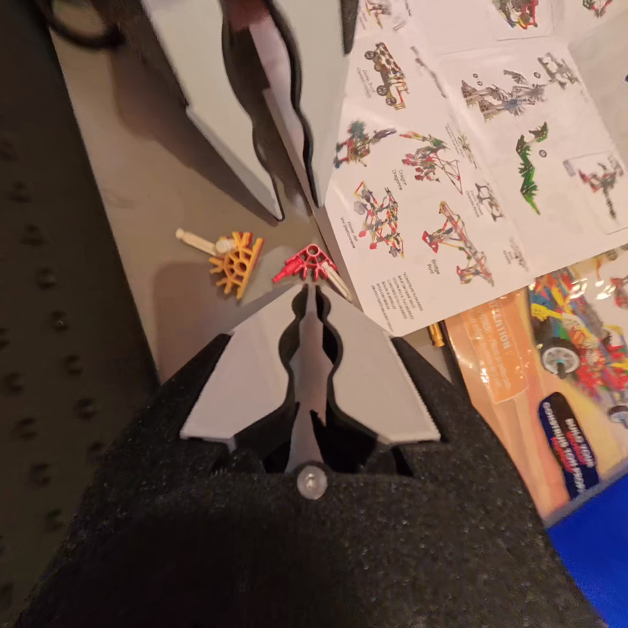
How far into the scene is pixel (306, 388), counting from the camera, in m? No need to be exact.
0.17 metres.
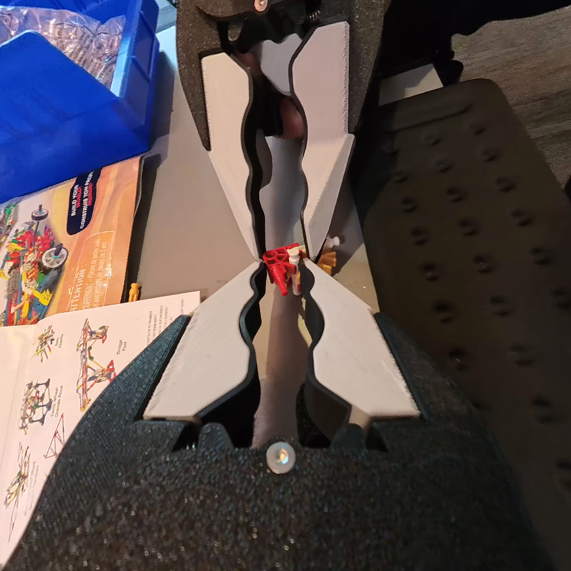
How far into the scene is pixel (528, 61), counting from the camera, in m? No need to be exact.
1.15 metres.
